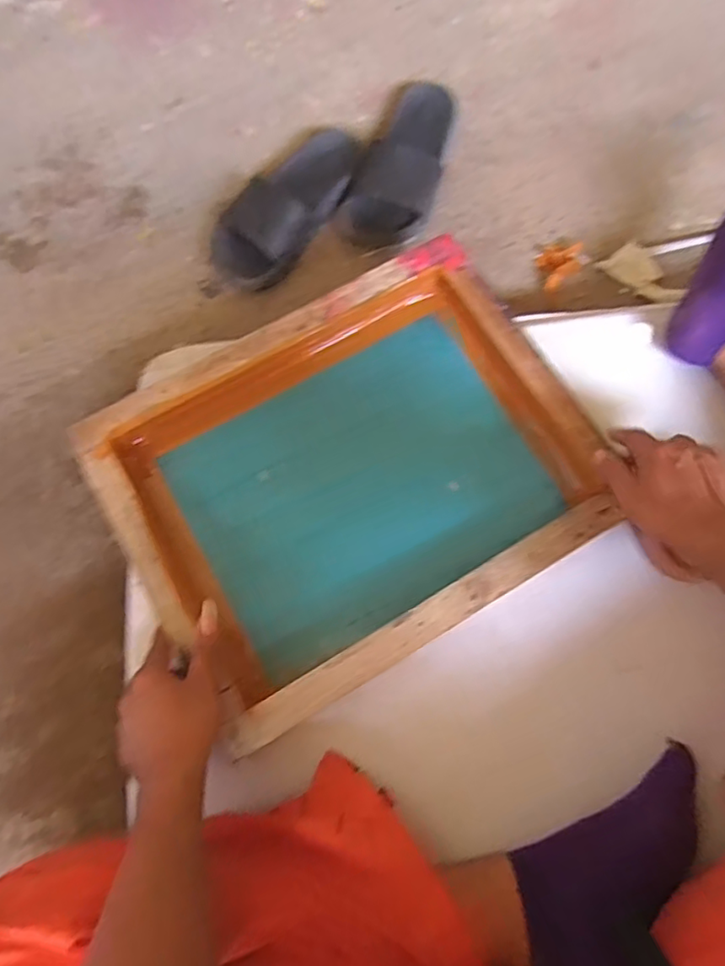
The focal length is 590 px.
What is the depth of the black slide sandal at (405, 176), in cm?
79.7
